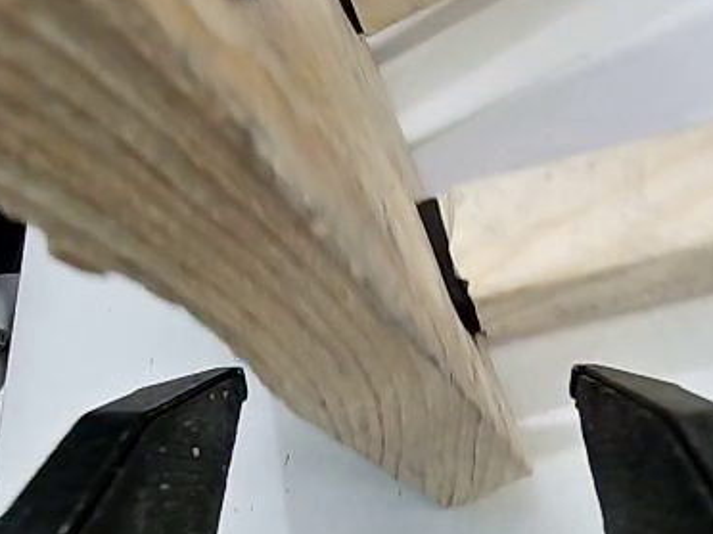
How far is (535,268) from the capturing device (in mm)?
122

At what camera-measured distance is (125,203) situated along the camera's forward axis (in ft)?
0.225

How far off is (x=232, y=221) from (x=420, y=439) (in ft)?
0.187

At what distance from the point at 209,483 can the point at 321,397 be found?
21 millimetres

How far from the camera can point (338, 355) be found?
0.285 ft

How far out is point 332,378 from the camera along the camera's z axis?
0.091 meters

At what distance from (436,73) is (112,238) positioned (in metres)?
0.190

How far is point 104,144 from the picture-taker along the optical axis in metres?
0.067

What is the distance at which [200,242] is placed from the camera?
7.1 centimetres

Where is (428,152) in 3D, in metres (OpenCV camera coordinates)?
(0.026, -0.041, 0.214)

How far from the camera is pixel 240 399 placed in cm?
10.0

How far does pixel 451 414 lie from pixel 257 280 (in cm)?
4.6

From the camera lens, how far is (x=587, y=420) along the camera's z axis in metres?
0.089

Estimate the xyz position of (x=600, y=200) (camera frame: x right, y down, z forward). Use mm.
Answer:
(53, -15, 125)

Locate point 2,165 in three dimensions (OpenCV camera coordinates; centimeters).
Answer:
(-3.8, -1.0, 6.9)

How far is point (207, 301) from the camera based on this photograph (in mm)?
78
